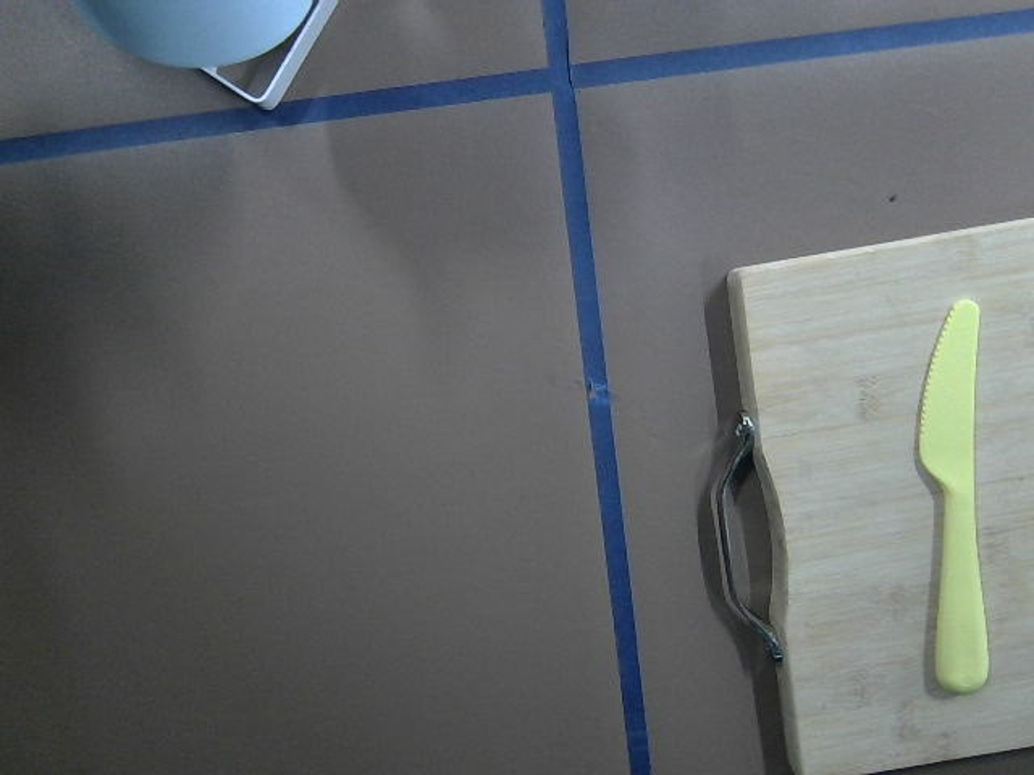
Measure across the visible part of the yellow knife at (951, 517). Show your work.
Actual span ≈ 16.3 cm
Edges: (946, 319), (957, 692)
Span in the image = √((957 - 946)² + (692 - 319)²) = 373 px
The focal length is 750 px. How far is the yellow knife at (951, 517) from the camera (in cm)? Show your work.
Depth = focal length · actual span / span in the image = 750 · 16.3 / 373 = 32.8 cm
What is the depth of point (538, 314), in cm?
32.2
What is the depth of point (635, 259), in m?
0.321
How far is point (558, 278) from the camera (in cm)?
32.1
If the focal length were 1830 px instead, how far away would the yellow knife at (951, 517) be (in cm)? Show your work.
Depth = focal length · actual span / span in the image = 1830 · 16.3 / 373 = 80.0 cm
